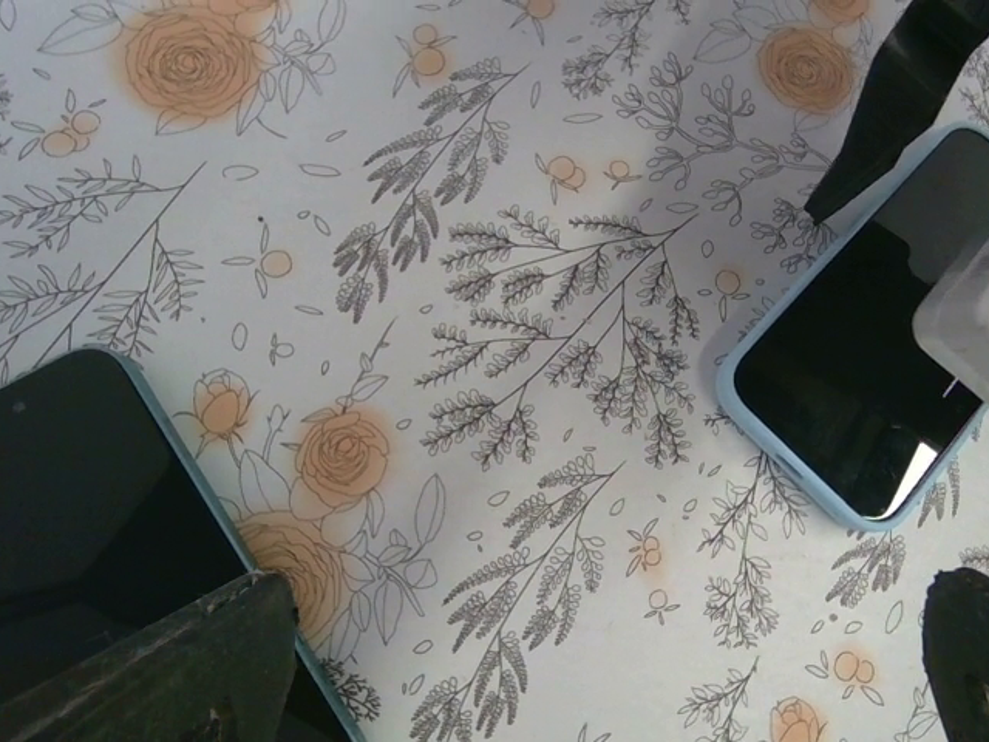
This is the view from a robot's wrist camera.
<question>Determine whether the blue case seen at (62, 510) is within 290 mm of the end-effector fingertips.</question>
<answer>yes</answer>
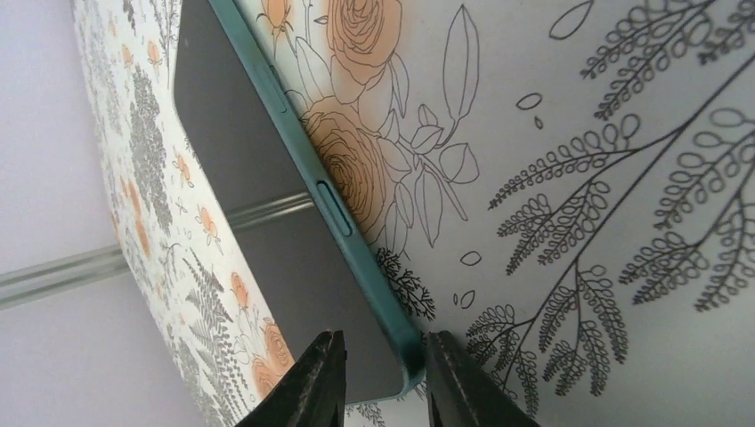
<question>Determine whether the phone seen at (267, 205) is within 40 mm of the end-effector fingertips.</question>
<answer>no</answer>
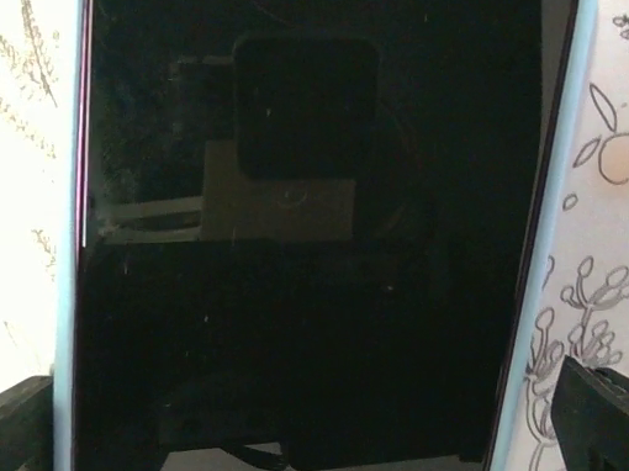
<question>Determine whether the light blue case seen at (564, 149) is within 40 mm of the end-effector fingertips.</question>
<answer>no</answer>
